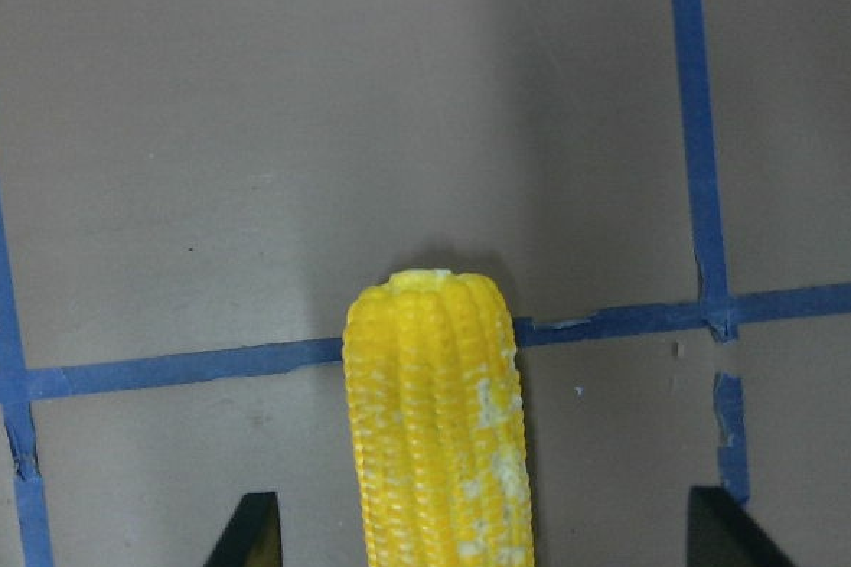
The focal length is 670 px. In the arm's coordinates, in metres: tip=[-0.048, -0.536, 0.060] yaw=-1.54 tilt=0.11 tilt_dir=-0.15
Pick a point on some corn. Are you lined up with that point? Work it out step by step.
Corn: at (433, 390)
Going straight down, the gripper lands at: (472, 479)
Gap right in the image ~ -0.010 m
Gap up in the image ~ 0.024 m
Image right, in the arm's axes = (cos(yaw), sin(yaw)) = (cos(-1.54), sin(-1.54)) = (0.031, -1.000)
Image up, in the arm's axes = (-sin(yaw), cos(yaw)) = (1.000, 0.031)
Move = gap right * image right + gap up * image up = -0.010 * (0.031, -1.000) + 0.024 * (1.000, 0.031) = (0.024, 0.011) m
Goal = tip + move = (-0.048, -0.536) + (0.024, 0.011) = (-0.024, -0.525) m
Length of the move = sqrt(0.024**2 + 0.011**2) = 0.026 m
Lined up (within 0.02 m)? 0.026 >= 0.02, so no
